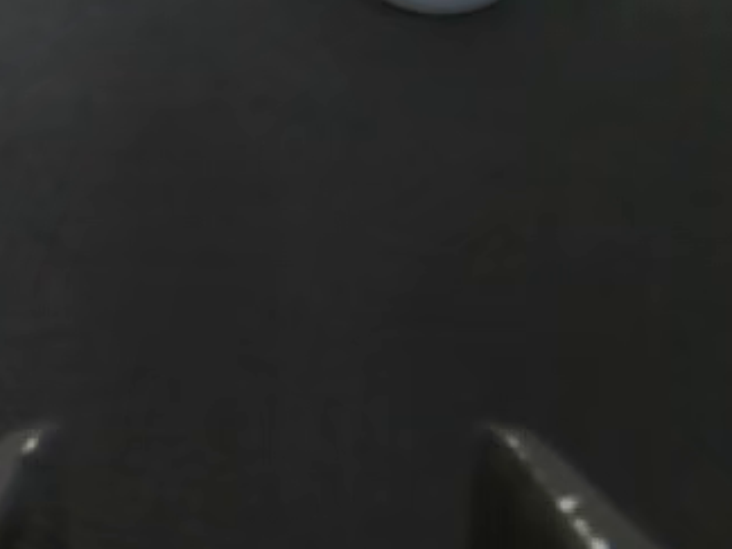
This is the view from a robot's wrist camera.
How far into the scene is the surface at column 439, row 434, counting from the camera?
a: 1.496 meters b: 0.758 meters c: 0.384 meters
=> c: 0.384 meters
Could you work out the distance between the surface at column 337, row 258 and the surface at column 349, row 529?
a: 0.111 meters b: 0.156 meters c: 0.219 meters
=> a: 0.111 meters
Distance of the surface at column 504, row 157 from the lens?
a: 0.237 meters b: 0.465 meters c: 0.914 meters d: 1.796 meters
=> b: 0.465 meters
